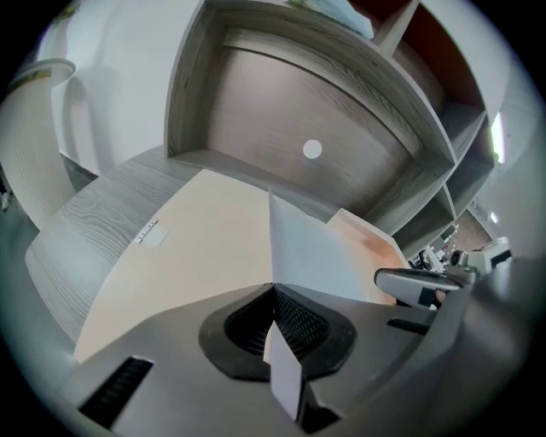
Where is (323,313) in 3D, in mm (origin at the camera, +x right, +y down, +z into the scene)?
(28, 52, 59)

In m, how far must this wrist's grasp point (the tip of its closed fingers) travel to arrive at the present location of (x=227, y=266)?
0.064

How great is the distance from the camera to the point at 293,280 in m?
0.159

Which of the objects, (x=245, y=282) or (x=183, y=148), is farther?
(x=183, y=148)

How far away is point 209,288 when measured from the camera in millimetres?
113

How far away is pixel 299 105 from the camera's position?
242 millimetres

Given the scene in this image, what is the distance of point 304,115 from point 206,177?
26.6cm

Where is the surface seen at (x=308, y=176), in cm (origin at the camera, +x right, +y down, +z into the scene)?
(10.8, -12.8, 36.2)

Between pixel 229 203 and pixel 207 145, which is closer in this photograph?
pixel 229 203

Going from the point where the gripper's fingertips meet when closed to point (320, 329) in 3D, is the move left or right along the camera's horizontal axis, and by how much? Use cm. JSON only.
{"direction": "right", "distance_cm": 1.8}

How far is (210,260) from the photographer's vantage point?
13.3cm

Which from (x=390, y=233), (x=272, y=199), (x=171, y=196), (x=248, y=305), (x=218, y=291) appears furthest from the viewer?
(x=390, y=233)

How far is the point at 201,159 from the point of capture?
0.896 ft

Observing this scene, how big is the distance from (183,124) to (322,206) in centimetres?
41.3

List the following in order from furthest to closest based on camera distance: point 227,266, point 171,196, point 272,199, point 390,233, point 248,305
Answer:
point 390,233
point 272,199
point 171,196
point 227,266
point 248,305

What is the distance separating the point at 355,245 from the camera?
28.7cm

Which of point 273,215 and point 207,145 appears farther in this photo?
point 207,145

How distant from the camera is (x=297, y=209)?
27.1cm

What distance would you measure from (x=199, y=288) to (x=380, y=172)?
19.67 inches

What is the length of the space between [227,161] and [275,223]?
8.79 inches

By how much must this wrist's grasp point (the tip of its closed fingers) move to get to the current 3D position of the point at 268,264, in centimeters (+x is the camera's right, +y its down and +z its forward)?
(-1.3, 0.5, 5.2)

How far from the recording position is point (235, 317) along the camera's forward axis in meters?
0.060

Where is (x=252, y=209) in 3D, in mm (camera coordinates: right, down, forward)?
(-32, -17, 217)

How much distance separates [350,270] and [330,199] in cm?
25.5

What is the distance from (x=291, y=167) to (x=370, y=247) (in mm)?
319

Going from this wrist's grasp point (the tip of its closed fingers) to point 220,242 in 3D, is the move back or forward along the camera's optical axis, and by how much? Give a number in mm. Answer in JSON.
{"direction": "forward", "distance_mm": 43}

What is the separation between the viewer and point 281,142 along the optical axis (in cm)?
30.8
